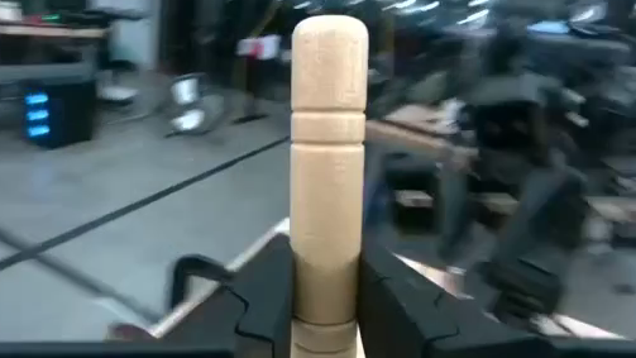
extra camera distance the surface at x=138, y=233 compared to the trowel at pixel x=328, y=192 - 230 centimetres
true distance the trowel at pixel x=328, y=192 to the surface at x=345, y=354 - 4 centimetres
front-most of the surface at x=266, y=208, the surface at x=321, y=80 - the surface at x=321, y=80
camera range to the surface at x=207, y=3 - 465 centimetres
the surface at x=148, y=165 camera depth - 338 centimetres
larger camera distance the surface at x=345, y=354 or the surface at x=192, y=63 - the surface at x=192, y=63
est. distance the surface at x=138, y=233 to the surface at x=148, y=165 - 114 centimetres
